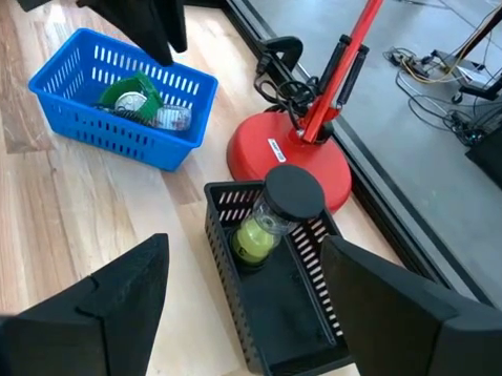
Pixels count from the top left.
- vertical gripper jog to the black bin @ column 281, row 316 in wrist frame (cm; count down as positive): 14.6
- remaining TCP advance to the black bin @ column 281, row 316 (cm): 13.9
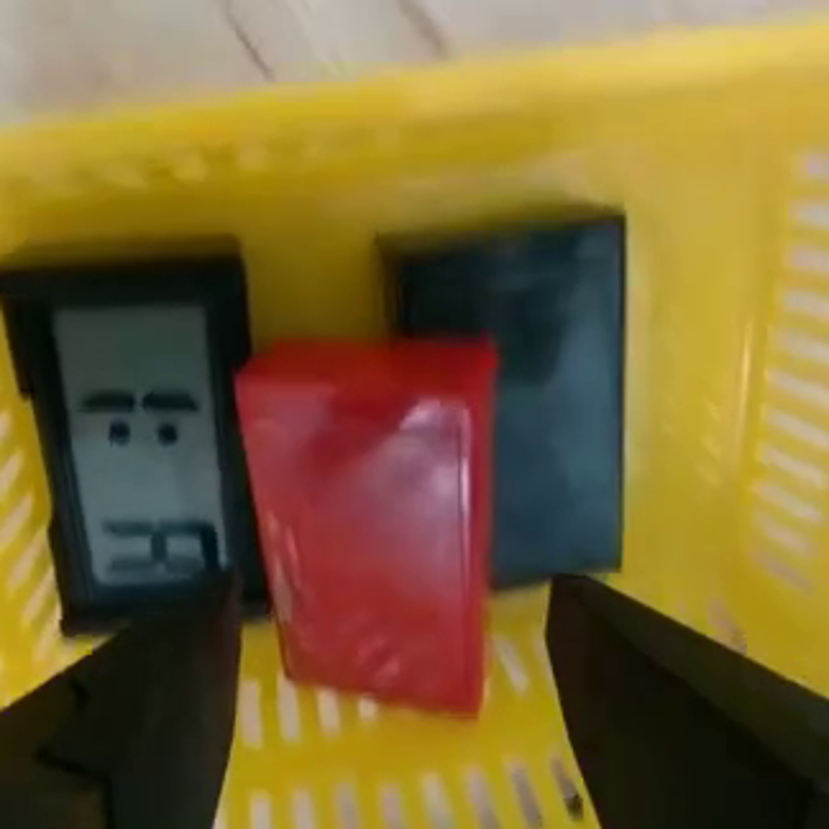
- vertical gripper jog to the red block @ column 369, row 523 in wrist frame (cm; positive means down): -0.7
- remaining TCP advance to the red block @ column 369, row 523 (cm): 1.2
